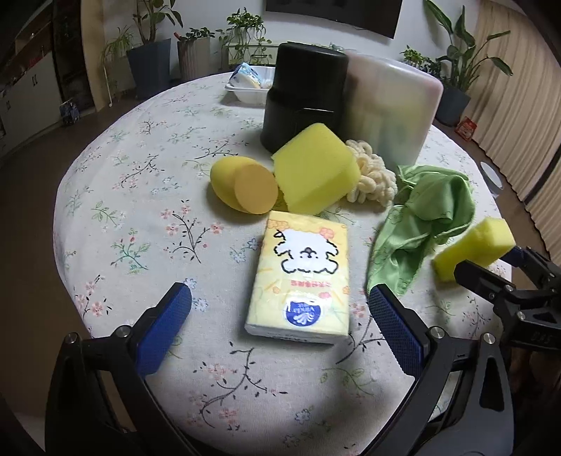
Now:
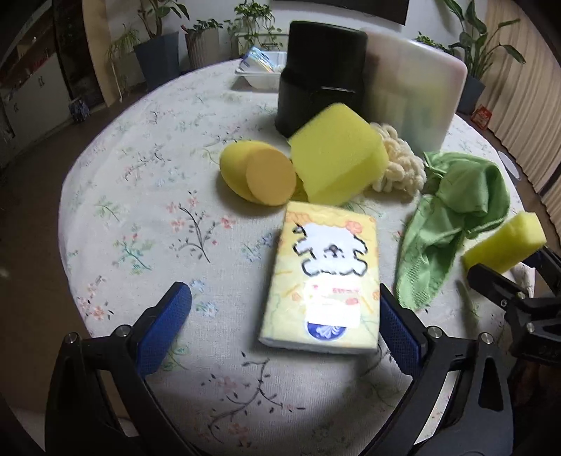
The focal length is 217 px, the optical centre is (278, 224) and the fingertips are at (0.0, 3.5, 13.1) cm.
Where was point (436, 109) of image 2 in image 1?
[410, 126]
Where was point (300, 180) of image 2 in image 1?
[281, 192]
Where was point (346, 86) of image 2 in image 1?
[326, 106]
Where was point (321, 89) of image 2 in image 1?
[303, 109]
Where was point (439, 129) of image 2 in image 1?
[413, 144]
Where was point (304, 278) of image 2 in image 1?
[283, 275]
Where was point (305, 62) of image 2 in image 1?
[290, 84]
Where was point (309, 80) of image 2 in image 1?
[293, 100]
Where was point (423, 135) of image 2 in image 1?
[397, 150]
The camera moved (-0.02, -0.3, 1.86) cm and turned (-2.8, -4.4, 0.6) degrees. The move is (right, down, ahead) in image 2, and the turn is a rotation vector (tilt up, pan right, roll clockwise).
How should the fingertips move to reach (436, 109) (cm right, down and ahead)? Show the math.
In image 1: (410, 126)
Lens distortion: too large to triangulate
Estimated depth ≈ 14.0 cm
Right of the camera ≈ 14.8 cm
Down from the camera ≈ -10.7 cm
From the fingertips = (right, down, depth) - fingertips = (14.8, -10.7, 14.0) - (0.0, 3.5, 13.1) = (14.8, -14.2, 0.9) cm
Between the fingers? no
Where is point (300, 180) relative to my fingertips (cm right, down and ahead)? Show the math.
In image 1: (281, 192)
Lens distortion: small
Corrected for the turn = (281, 192) rotated by (2.8, 4.4, -0.6) degrees = (297, 181)
Disparity in x = 297 - 300 = -3 px, too small to triangulate
Estimated depth ≈ 14.5 cm
Right of the camera = (x - centre x) × depth / focal length = (300 - 278) × 14.5 / 217 = 1.5 cm
Down from the camera = (y - centre y) × depth / focal length = (180 - 224) × 14.5 / 217 = -2.9 cm
From the fingertips = (right, down, depth) - fingertips = (1.5, -2.9, 14.5) - (0.0, 3.5, 13.1) = (1.5, -6.4, 1.4) cm
Between the fingers? no
